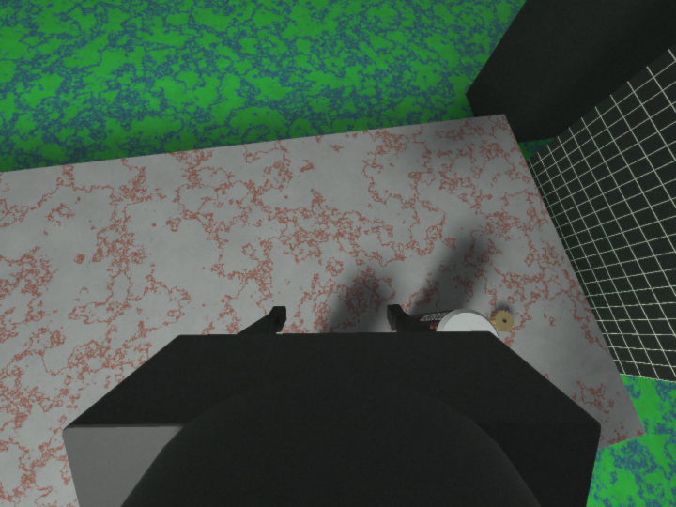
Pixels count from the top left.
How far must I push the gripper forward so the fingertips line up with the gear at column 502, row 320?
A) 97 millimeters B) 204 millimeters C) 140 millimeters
B

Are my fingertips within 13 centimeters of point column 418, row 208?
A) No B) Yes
A

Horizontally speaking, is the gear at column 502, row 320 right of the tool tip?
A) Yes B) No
A

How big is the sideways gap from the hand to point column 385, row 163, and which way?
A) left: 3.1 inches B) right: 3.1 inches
B

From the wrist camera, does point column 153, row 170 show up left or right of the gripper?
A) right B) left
B

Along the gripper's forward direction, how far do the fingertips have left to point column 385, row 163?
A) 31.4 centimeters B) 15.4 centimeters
A

